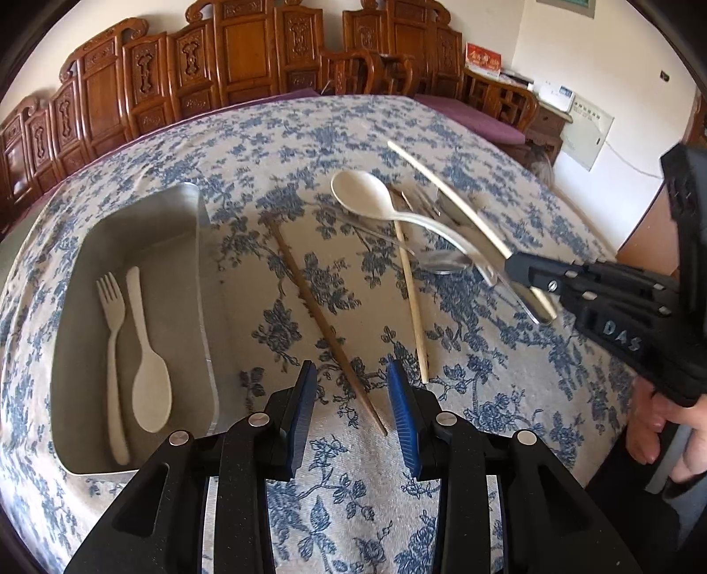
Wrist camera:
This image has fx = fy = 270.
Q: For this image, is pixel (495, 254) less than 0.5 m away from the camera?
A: Yes.
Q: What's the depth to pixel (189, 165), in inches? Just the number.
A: 12.1
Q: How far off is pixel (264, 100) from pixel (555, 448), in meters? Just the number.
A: 1.289
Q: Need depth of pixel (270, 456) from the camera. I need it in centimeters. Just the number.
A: 6.8
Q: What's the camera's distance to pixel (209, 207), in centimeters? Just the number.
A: 24.5
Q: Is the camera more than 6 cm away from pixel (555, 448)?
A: Yes.
